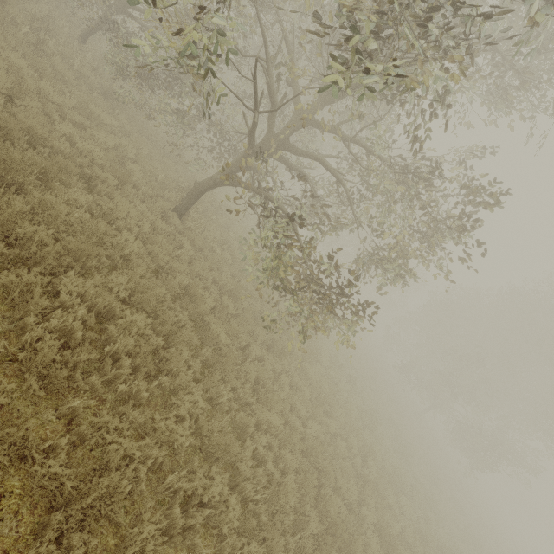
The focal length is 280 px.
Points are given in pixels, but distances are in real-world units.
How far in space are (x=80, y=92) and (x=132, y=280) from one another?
6.91 metres

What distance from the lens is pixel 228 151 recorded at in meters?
12.0

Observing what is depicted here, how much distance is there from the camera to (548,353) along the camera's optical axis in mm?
21672

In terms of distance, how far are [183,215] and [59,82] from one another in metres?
5.03

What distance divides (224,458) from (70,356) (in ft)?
10.8

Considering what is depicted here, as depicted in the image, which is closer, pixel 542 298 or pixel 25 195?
pixel 25 195

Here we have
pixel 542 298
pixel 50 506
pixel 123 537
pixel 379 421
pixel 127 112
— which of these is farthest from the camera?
pixel 542 298

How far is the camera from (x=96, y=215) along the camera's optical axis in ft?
20.5

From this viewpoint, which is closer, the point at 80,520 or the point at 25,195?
the point at 80,520

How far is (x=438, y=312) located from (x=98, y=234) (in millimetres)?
33320

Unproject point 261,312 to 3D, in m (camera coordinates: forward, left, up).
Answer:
(10.84, 0.59, -1.41)

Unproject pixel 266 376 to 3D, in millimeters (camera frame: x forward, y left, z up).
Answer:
(7891, 308, -2848)

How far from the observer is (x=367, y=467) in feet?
33.0

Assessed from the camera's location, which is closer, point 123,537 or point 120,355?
point 123,537

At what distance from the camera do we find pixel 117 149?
8.98 m

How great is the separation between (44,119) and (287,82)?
21.4 feet

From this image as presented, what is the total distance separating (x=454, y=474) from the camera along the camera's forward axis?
24938mm

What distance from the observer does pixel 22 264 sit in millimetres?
4371

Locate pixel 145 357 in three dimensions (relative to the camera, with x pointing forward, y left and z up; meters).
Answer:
(4.73, 2.24, -1.38)

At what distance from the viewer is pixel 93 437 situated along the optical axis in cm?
353

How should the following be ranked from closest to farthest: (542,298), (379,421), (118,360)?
1. (118,360)
2. (379,421)
3. (542,298)

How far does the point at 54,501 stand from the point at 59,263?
10.7 feet
